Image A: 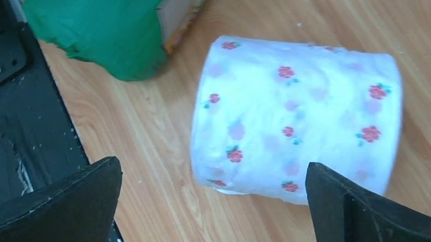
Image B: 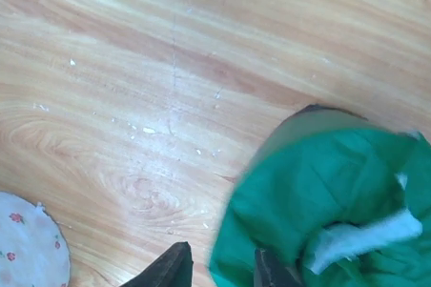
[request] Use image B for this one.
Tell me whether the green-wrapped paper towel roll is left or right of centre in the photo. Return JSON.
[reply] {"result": "right"}
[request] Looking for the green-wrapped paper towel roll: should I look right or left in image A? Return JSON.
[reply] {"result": "left"}
